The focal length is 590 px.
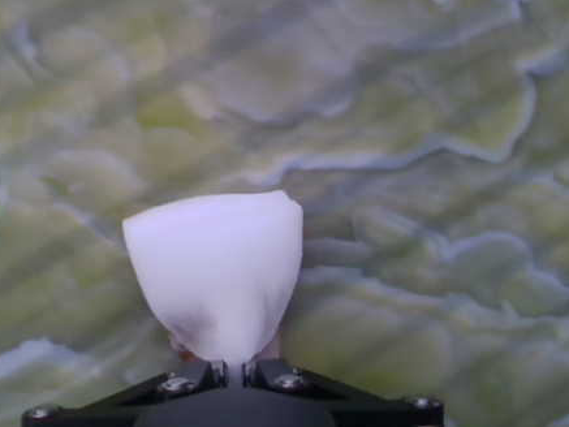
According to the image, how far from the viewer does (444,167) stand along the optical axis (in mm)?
279

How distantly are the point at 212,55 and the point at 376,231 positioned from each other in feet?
0.36

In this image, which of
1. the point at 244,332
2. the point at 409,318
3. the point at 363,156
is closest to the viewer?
the point at 244,332

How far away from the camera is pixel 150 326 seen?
0.849 feet

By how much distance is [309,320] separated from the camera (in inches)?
10.96

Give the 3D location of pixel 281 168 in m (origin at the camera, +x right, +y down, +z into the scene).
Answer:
(-0.001, -0.020, 0.258)

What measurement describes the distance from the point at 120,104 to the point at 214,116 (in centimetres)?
3.9

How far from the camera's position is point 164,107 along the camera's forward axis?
0.24 metres

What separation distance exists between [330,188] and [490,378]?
136 mm

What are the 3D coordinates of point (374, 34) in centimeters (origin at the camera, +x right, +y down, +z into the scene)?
(3.9, -7.7, 25.7)

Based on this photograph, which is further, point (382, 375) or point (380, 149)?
point (382, 375)

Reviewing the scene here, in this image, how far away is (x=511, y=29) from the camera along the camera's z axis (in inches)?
10.76

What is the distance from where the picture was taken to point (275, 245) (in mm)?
199

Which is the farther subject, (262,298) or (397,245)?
(397,245)

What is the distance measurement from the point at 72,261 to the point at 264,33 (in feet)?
0.41

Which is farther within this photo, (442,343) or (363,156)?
(442,343)

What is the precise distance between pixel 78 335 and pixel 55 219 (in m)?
0.05

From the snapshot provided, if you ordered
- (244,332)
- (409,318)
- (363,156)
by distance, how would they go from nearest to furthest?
(244,332), (363,156), (409,318)

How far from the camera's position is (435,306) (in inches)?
11.60

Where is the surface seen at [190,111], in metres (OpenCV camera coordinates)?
(-0.039, -0.043, 0.243)

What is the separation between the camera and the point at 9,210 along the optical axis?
232mm

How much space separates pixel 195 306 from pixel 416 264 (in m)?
0.14

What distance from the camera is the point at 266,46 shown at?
0.24 metres
